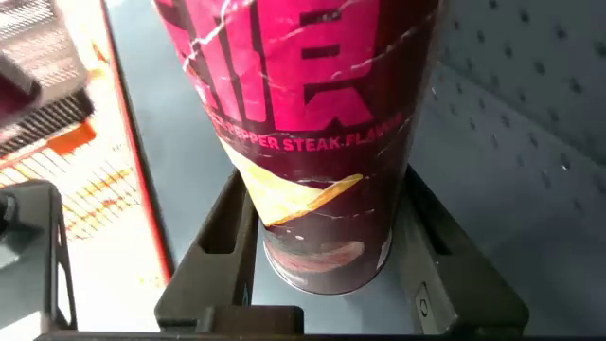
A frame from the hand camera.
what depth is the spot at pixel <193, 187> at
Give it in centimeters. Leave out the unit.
29.4
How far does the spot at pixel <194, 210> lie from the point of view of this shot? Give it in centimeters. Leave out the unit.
27.8
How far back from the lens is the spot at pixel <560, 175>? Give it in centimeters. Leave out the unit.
21.5
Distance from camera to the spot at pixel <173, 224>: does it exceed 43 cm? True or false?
False
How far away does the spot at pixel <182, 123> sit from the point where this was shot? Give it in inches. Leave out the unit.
13.6
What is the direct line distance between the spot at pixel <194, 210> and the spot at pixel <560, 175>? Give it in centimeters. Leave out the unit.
28.3
